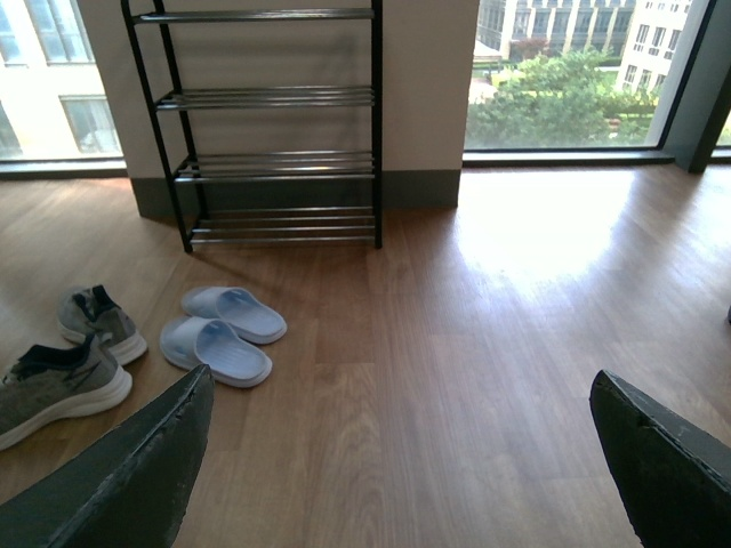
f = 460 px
- Any slides in view?
= Yes
